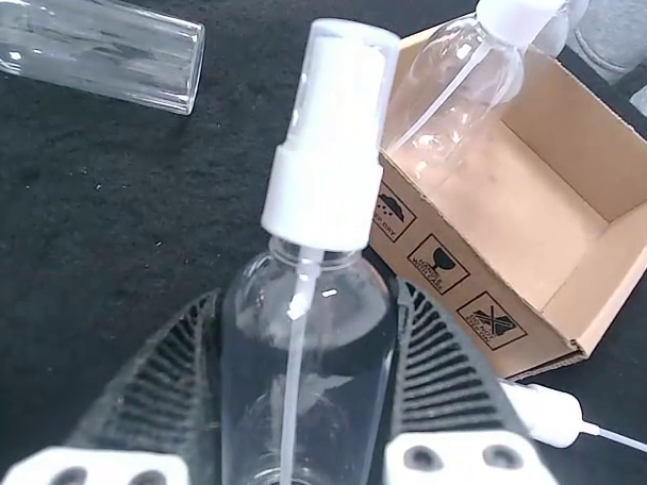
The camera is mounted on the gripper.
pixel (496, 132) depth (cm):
31.3
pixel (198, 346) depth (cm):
10.6
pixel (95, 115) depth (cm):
22.7
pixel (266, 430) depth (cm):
11.3
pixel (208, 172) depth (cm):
23.2
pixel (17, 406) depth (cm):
16.1
